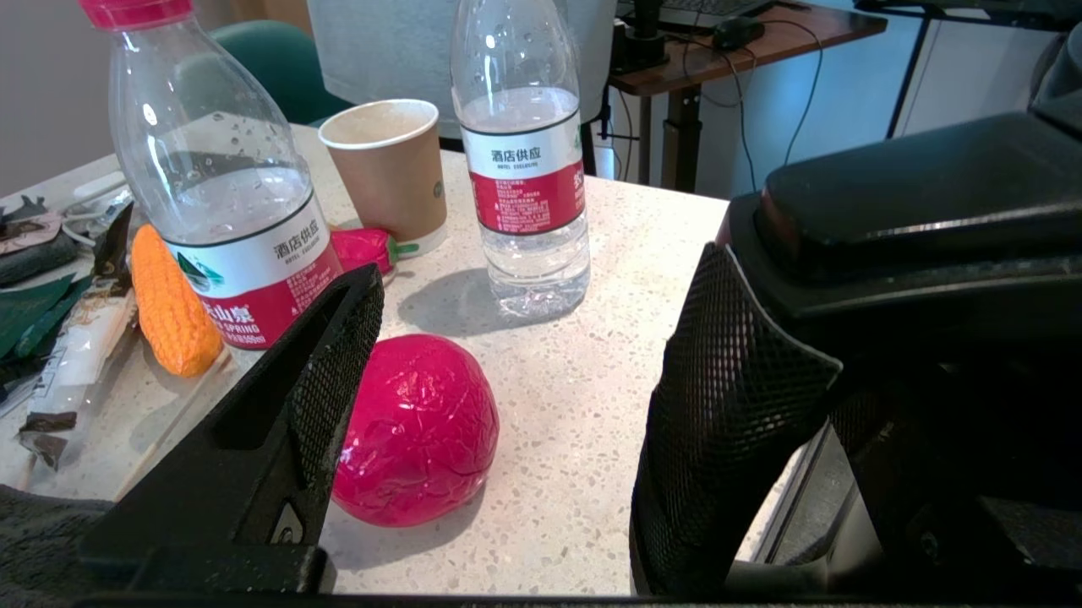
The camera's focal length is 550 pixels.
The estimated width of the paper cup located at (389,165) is 6.6 cm.
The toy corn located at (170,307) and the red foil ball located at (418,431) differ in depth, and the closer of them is the red foil ball.
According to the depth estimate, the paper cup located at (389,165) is 35.3 cm from the camera.
